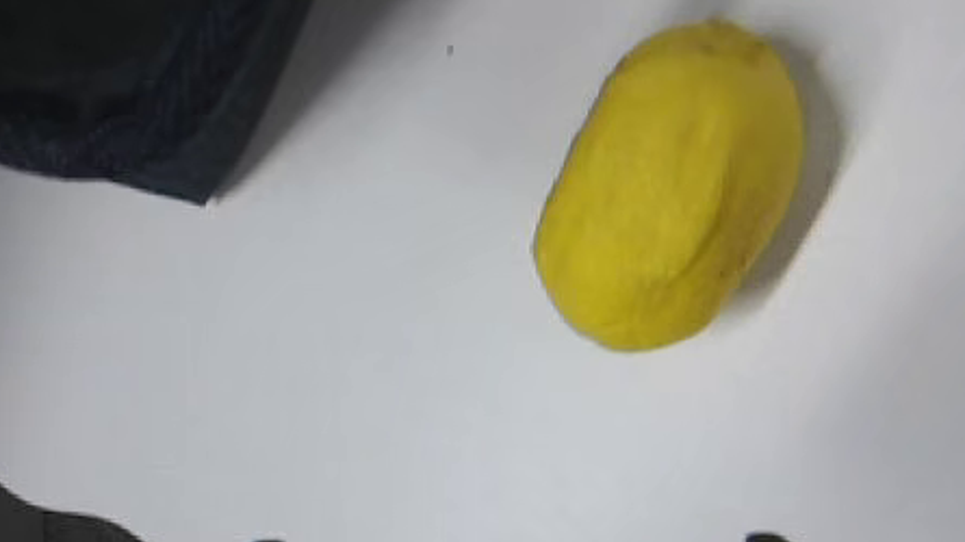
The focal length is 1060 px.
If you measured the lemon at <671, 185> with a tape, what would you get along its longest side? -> 6.8 cm
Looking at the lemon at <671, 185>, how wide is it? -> 4.6 cm
